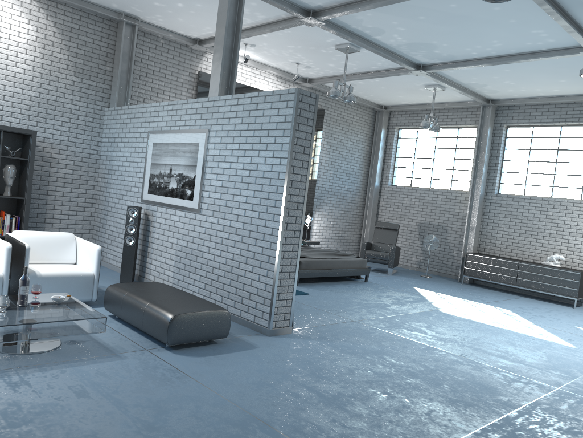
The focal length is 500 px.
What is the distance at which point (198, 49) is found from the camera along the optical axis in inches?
359

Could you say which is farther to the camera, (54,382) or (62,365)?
(62,365)

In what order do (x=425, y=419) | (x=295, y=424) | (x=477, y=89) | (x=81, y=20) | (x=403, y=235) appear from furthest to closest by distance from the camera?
(x=403, y=235), (x=477, y=89), (x=81, y=20), (x=425, y=419), (x=295, y=424)

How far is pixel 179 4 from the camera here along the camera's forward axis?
731 centimetres

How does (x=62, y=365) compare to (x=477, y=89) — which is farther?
(x=477, y=89)

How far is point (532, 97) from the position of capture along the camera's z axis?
10246 mm

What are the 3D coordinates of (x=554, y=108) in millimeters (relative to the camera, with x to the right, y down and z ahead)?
(5303, -2219, 10168)

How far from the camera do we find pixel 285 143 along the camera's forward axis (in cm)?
508

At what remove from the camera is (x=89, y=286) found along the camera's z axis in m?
5.39

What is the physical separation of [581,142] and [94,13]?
30.2 ft

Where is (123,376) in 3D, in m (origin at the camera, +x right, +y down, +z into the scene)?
(-1.21, 1.13, 3.64)

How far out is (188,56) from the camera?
9.17 metres

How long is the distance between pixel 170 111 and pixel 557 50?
18.4ft

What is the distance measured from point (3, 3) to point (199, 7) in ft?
8.89

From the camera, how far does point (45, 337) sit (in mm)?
3745

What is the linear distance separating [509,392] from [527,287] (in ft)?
20.5

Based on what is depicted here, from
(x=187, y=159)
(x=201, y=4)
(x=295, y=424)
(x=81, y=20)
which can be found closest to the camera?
(x=295, y=424)

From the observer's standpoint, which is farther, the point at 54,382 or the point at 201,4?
the point at 201,4

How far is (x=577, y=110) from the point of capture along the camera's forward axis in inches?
388

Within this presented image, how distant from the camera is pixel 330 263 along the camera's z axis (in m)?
8.74

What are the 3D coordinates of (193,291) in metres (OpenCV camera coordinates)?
(-1.18, 0.88, 6.11)

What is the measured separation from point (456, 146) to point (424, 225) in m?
2.01

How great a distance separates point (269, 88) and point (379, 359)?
7168mm
